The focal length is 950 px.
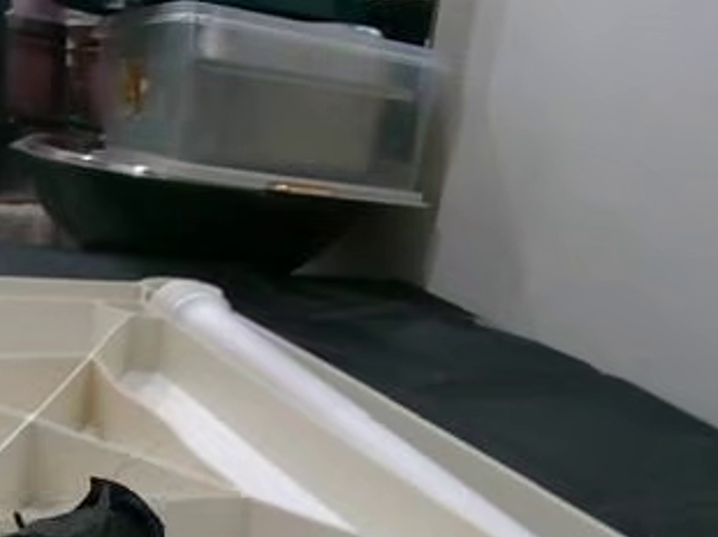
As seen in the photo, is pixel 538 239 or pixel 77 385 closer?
pixel 77 385

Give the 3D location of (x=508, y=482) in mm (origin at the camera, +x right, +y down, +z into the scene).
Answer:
(62, 89, 379)

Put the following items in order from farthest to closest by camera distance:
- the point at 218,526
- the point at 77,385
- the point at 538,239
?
the point at 538,239 > the point at 77,385 > the point at 218,526

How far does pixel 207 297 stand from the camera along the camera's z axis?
59.5 cm

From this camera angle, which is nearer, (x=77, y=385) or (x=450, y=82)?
(x=77, y=385)

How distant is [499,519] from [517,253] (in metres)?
0.548

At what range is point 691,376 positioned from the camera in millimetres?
696

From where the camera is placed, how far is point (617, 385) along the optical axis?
722mm

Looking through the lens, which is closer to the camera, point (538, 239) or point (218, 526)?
point (218, 526)

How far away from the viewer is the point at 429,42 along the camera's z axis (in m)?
0.984

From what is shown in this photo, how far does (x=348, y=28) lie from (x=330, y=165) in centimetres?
13.2

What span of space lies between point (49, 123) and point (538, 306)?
715 mm

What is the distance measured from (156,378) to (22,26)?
806mm

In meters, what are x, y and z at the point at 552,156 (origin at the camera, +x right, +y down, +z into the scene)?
(0.173, -0.099, 0.850)

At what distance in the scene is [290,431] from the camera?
444 millimetres

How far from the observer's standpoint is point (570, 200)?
82.5cm

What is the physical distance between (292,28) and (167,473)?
0.621 meters

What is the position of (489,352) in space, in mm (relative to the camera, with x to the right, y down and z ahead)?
(105, 68, 748)

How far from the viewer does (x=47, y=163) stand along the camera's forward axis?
0.922m

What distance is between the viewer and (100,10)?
0.987m

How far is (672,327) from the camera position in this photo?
2.350 feet

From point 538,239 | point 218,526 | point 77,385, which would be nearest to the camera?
point 218,526

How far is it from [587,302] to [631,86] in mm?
179
